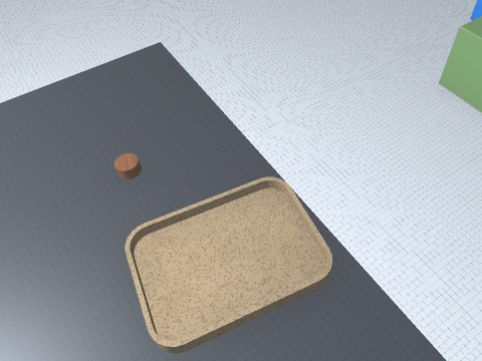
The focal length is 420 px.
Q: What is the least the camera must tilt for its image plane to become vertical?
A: Roughly 52 degrees
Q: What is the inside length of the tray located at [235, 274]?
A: Roughly 0.251 m
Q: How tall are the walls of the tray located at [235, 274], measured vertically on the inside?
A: Roughly 0.021 m
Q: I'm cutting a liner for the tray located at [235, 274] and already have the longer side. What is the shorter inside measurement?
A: Roughly 0.181 m
